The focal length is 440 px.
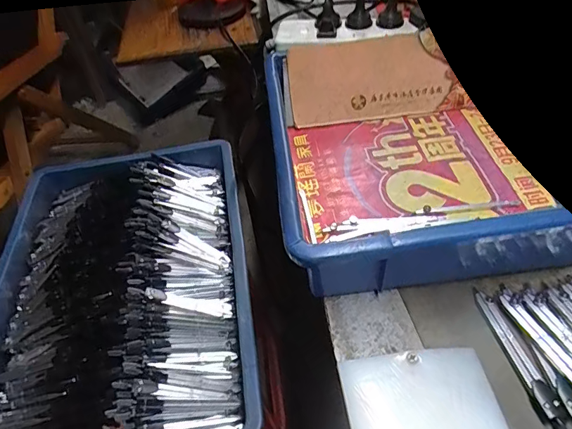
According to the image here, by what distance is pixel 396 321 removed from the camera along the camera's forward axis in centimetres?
32.7

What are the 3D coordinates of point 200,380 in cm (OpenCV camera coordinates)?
(-8.5, 16.5, 44.0)

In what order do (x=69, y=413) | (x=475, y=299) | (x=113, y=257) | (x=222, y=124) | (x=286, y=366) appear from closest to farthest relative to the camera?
(x=475, y=299) < (x=69, y=413) < (x=113, y=257) < (x=286, y=366) < (x=222, y=124)

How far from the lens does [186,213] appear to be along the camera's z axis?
0.57 m

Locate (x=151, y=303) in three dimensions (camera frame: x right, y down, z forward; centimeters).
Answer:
(-14.0, 9.3, 46.1)

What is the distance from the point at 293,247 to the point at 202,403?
22.8cm

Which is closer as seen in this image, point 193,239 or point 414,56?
point 414,56

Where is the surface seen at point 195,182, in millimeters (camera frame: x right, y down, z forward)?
(-125, -45, 617)

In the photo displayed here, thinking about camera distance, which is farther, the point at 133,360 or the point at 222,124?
the point at 222,124

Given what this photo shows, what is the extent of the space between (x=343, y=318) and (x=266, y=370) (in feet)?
1.56

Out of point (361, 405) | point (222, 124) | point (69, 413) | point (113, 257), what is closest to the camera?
point (361, 405)

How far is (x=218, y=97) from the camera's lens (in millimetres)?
1382

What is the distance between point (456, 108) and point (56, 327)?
18.79 inches

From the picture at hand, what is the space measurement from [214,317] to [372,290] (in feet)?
0.67

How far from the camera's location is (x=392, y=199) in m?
0.40

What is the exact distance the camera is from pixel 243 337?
1.407 feet

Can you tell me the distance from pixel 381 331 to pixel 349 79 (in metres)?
0.27

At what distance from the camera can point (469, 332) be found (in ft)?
1.02

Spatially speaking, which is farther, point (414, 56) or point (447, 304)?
point (414, 56)

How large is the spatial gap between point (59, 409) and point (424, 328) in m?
0.34

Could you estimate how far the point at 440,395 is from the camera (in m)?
0.28

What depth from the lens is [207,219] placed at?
573 millimetres

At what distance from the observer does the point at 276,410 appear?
75.7cm
